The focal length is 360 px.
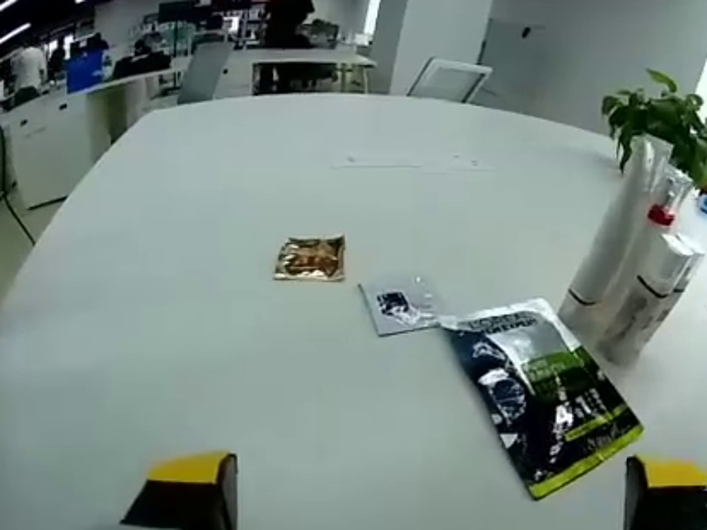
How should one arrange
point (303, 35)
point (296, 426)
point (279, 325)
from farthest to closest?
1. point (303, 35)
2. point (279, 325)
3. point (296, 426)

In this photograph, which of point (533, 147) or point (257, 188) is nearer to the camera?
point (257, 188)

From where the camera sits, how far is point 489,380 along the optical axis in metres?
0.235

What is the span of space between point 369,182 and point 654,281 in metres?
0.380

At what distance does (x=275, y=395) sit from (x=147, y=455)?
0.330ft

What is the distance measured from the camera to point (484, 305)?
1.003ft

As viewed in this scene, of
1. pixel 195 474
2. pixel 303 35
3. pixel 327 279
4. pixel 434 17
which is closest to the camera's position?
pixel 195 474

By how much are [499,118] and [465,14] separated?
209.1cm

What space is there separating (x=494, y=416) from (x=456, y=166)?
468mm

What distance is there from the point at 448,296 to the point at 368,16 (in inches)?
202.53

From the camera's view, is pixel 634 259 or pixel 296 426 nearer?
pixel 296 426

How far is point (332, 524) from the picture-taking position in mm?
159

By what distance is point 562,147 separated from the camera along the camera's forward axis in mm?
862

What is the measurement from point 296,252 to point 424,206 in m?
0.187

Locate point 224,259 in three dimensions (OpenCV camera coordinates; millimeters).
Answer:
(-127, -8, 339)

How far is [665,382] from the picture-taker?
229 millimetres

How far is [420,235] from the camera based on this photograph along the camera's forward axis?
0.393 meters

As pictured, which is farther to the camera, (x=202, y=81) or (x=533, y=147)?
(x=202, y=81)

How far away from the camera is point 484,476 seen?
180mm

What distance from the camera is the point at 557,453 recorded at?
18.5cm

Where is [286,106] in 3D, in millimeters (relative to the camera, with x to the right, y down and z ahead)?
(-188, -404, 861)

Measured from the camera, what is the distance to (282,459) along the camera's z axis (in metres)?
0.190

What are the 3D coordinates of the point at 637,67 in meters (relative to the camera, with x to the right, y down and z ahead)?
(1.909, -1.527, 1.702)
